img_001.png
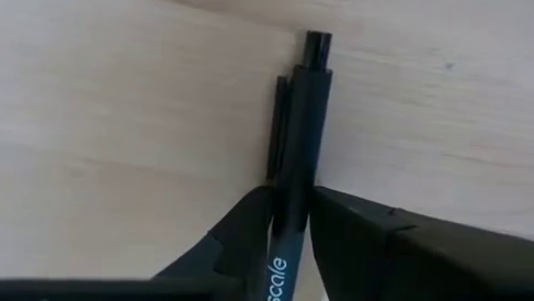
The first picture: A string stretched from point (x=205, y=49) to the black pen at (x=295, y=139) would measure 1.3 inches.
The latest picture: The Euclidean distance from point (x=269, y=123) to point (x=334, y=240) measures 1.3 inches.
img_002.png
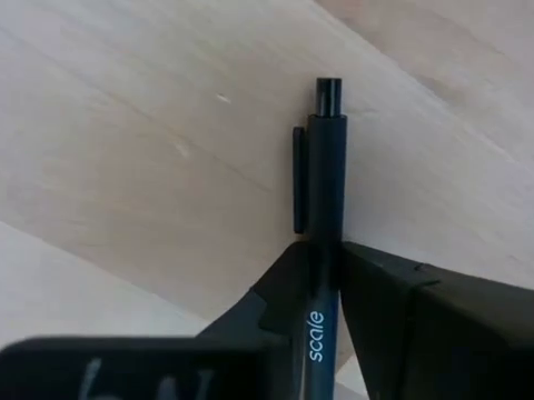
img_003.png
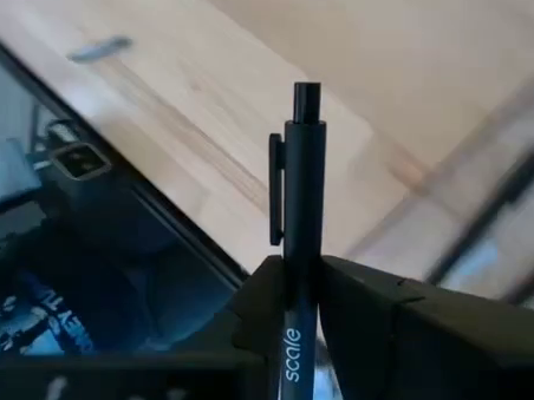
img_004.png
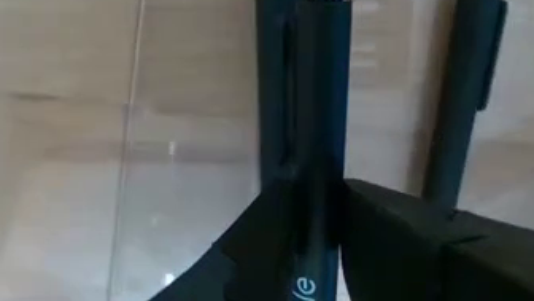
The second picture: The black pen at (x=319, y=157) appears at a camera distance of 3.6 inches.
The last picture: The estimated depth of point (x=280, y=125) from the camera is 5.1 inches.
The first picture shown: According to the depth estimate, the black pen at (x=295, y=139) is 3.7 inches from the camera.
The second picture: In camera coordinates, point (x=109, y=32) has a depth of 3.4 inches.
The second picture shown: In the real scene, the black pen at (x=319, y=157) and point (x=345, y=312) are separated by 1.7 inches, point to point.
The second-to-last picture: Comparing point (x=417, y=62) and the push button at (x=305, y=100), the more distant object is point (x=417, y=62).
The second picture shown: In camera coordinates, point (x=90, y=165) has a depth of 3.9 inches.
